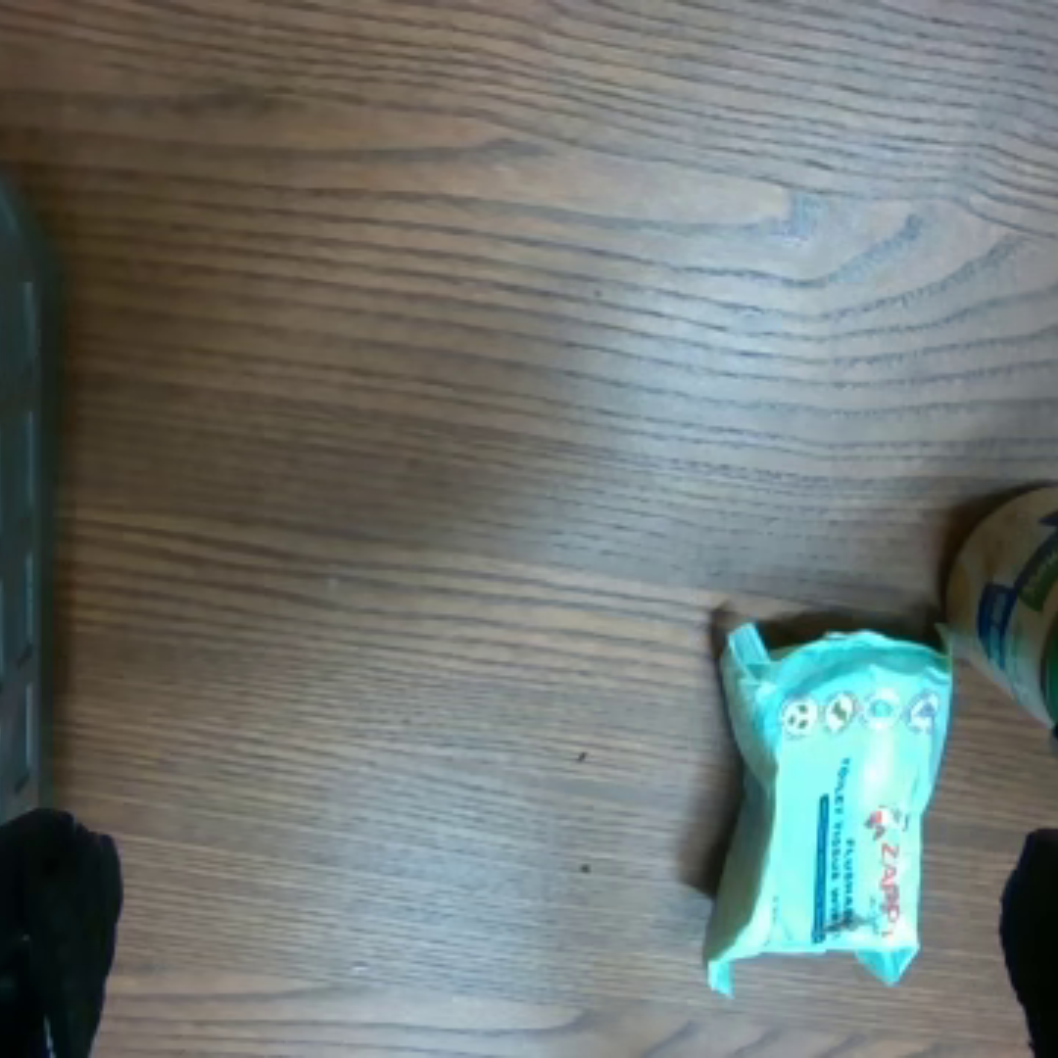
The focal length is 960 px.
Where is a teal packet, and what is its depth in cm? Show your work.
Location: (836, 700)
Opposite edges: (821, 949), (838, 635)
Span in the image = sqrt((838 - 821)^2 + (949 - 635)^2) = 314 px
Actual span ≈ 9.9 cm
Distance = focal length * actual span / span in the image = 960 * 9.9 / 314 = 30.3 cm
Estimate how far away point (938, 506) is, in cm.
29.7
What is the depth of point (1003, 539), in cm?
27.8
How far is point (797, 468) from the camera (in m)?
0.292
